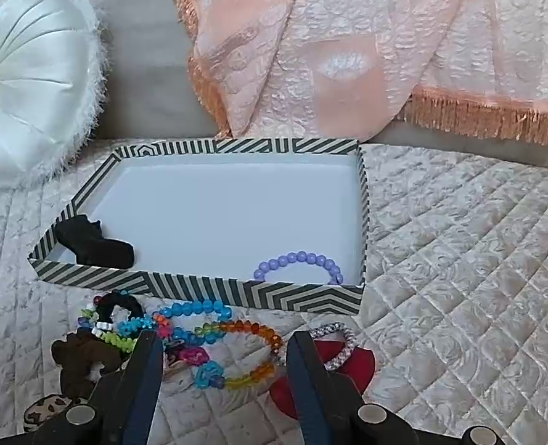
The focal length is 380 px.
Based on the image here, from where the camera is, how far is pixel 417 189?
1.386ft

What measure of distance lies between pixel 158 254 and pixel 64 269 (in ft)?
0.317

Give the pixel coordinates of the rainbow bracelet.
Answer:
(245, 351)

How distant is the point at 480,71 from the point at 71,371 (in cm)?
53.6

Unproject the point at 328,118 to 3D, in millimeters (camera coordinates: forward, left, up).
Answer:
(498, -76, 140)

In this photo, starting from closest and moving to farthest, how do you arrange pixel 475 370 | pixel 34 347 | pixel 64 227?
pixel 475 370
pixel 34 347
pixel 64 227

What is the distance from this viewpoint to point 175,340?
10.84 inches

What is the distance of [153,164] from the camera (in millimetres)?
504

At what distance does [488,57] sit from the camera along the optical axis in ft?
1.266

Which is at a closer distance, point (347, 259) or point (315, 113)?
point (347, 259)

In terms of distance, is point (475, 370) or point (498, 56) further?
point (498, 56)

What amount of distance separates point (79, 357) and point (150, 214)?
20.4cm

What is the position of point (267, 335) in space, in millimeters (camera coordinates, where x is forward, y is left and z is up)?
(284, 4, -87)

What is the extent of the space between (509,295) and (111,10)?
67.6 centimetres

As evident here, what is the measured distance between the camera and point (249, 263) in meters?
0.348

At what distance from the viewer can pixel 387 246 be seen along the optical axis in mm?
356

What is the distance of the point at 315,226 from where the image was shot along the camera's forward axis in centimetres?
38.0

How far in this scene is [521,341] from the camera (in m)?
0.255
